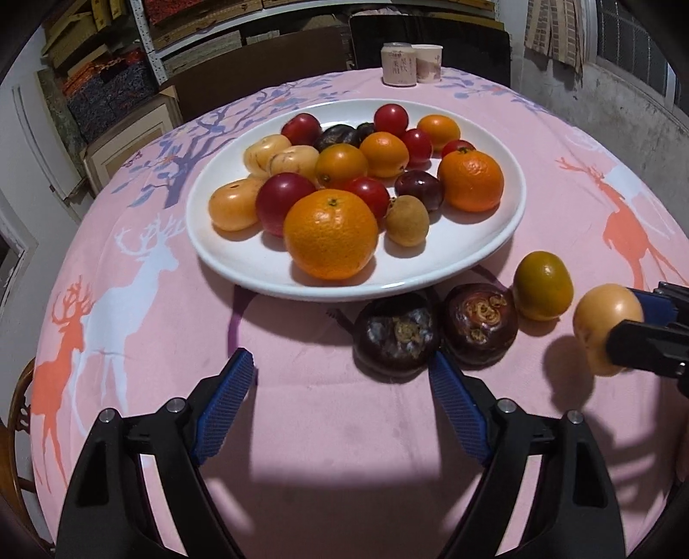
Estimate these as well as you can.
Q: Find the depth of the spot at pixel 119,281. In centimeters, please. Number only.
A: 17.5
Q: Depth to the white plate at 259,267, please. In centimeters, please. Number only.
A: 15.1
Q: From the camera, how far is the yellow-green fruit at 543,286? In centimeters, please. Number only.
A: 10.2
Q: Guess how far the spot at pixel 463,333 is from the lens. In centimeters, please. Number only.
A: 10.9
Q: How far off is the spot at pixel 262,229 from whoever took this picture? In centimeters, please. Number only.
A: 17.7
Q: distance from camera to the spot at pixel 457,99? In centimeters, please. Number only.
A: 32.5
